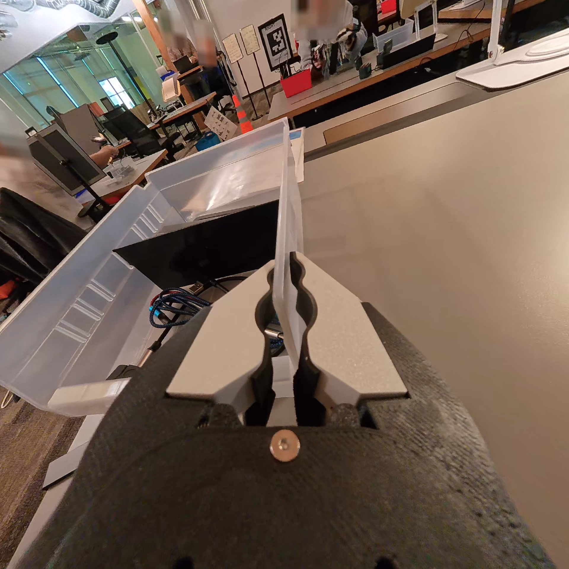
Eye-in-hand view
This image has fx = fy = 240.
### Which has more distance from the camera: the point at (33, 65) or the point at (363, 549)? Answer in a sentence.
The point at (33, 65) is further.

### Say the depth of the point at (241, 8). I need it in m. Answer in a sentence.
Its depth is about 4.343 m.

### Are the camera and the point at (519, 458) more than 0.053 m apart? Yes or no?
yes

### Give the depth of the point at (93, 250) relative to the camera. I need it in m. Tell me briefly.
Close to 0.243 m.

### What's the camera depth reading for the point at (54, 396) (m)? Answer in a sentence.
That's 0.180 m.

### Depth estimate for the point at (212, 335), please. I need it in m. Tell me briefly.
Roughly 0.083 m from the viewpoint.

